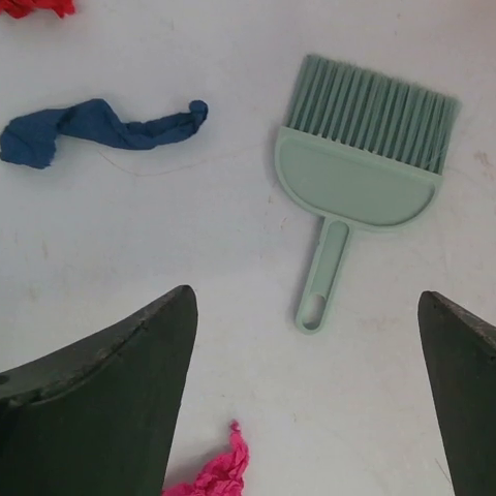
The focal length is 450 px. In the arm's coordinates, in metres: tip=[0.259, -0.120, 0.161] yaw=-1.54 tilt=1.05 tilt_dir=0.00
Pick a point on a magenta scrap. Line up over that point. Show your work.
Magenta scrap: pixel (214, 470)
Spot straight below the gripper: (297, 315)
Offset right in the image ≈ -0.053 m
Offset up in the image ≈ -0.096 m
Image right, in the arm's axes = (cos(yaw), sin(yaw)) = (cos(-1.54), sin(-1.54)) = (0.031, -1.000)
Image up, in the arm's axes = (-sin(yaw), cos(yaw)) = (1.000, 0.031)
Move = offset right * image right + offset up * image up = -0.053 * (0.031, -1.000) + (-0.096) * (1.000, 0.031) = (-0.098, 0.050) m
Goal = tip + move = (0.259, -0.120) + (-0.098, 0.050) = (0.161, -0.070) m
Length of the move = sqrt((-0.098)^2 + 0.050^2) = 0.110 m
Lined up already (within 0.02 m)? 0.110 >= 0.02, so no
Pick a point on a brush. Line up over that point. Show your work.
Brush: pixel (359, 176)
Spot straight below the gripper: (297, 315)
Offset right in the image ≈ 0.044 m
Offset up in the image ≈ 0.098 m
Image right, in the arm's axes = (cos(yaw), sin(yaw)) = (cos(-1.54), sin(-1.54)) = (0.031, -1.000)
Image up, in the arm's axes = (-sin(yaw), cos(yaw)) = (1.000, 0.031)
Move = offset right * image right + offset up * image up = 0.044 * (0.031, -1.000) + 0.098 * (1.000, 0.031) = (0.099, -0.041) m
Goal = tip + move = (0.259, -0.120) + (0.099, -0.041) = (0.358, -0.161) m
Length of the move = sqrt(0.099^2 + (-0.041)^2) = 0.107 m
Lined up already (within 0.02 m)? 0.107 >= 0.02, so no
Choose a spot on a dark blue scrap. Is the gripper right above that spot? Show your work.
Dark blue scrap: pixel (101, 128)
Spot straight below the gripper: (297, 315)
Offset right in the image ≈ -0.133 m
Offset up in the image ≈ 0.127 m
Image right, in the arm's axes = (cos(yaw), sin(yaw)) = (cos(-1.54), sin(-1.54)) = (0.031, -1.000)
Image up, in the arm's axes = (-sin(yaw), cos(yaw)) = (1.000, 0.031)
Move = offset right * image right + offset up * image up = -0.133 * (0.031, -1.000) + 0.127 * (1.000, 0.031) = (0.123, 0.137) m
Goal = tip + move = (0.259, -0.120) + (0.123, 0.137) = (0.382, 0.017) m
Length of the move = sqrt(0.123^2 + 0.137^2) = 0.184 m
Lined up (within 0.02 m)? 0.184 >= 0.02, so no
